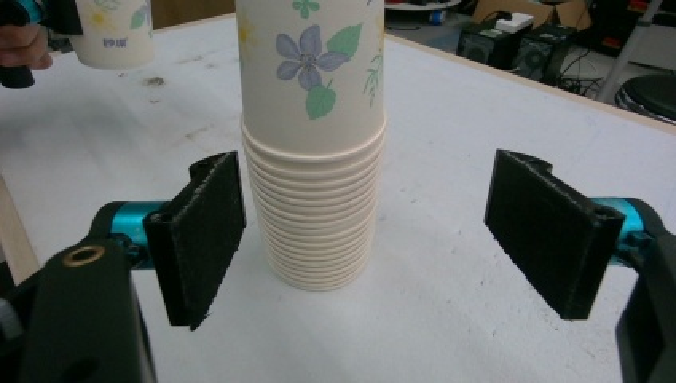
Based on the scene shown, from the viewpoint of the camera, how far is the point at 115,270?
62 mm

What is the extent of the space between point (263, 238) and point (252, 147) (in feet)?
0.22

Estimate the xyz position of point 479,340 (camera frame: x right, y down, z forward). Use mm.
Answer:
(78, 83, 191)

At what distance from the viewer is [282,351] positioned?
0.605ft

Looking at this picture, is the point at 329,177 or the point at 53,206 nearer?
the point at 329,177

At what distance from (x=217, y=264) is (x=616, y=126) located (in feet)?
1.43

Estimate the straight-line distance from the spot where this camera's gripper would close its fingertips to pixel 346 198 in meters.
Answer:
0.05

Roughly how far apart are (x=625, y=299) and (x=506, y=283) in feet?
0.23

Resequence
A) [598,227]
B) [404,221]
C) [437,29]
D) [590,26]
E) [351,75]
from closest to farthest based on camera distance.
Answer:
1. [598,227]
2. [351,75]
3. [404,221]
4. [590,26]
5. [437,29]

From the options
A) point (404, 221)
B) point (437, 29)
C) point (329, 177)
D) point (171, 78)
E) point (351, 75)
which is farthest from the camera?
point (437, 29)

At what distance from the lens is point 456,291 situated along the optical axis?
0.21m

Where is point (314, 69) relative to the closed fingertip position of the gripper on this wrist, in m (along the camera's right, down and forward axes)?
(-0.017, -0.050, 0.012)

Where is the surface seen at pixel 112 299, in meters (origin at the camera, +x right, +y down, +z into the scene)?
(-0.037, 0.018, 0.056)

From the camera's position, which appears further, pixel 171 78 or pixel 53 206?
pixel 171 78

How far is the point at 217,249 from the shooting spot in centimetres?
8.9

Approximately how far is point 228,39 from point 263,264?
0.44 meters

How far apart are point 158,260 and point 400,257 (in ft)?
0.60

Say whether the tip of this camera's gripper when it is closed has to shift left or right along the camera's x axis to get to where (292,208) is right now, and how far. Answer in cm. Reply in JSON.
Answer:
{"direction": "left", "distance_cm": 3.0}

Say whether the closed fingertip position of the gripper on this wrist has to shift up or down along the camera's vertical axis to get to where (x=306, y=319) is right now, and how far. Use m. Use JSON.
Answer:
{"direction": "down", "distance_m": 0.067}

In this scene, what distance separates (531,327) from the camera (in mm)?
197

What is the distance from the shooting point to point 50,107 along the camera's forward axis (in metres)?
0.37

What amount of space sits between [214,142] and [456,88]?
29.1 cm

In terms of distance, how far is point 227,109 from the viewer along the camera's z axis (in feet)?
1.23

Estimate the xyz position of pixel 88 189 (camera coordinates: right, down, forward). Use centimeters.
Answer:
(-20.1, -0.1, 27.7)

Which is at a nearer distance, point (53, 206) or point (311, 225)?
point (311, 225)

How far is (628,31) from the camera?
2.02 metres

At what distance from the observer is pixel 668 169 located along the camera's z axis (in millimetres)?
310
